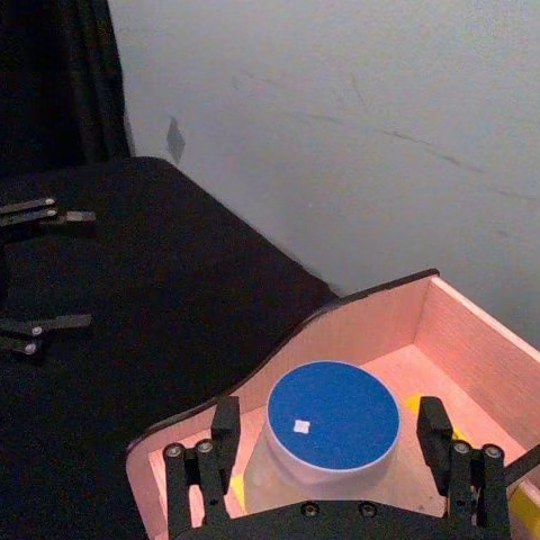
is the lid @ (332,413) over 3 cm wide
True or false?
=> true
